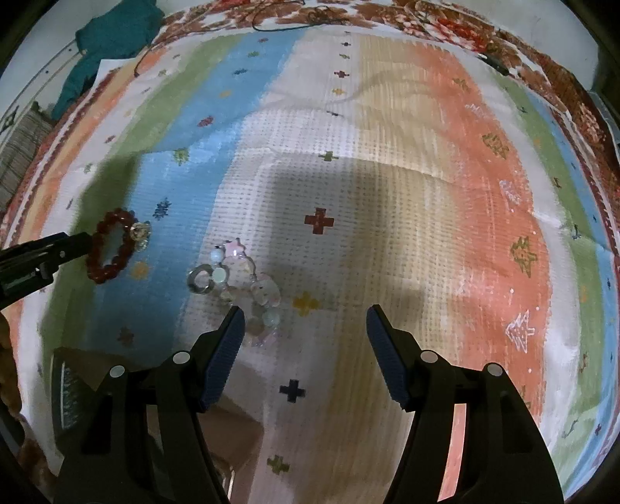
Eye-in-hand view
Q1. Give me the range from the camera to the point at 378,102. A rough figure will do.
A1. 210 mm

Q2. Pick the nearer of the point at 233,128 and the point at 278,443.
A2. the point at 278,443

Q3. how much deeper in the frame is the point at 475,270 than the point at 351,406
A rough figure will do.
A3. 26 mm

Q4. If I'm looking through this camera, how far away is the point at 291,370? A rough figure will do.
A4. 136 mm

Q5. Estimate depth: the point at 390,265. A rough figure will do.
A5. 155 mm

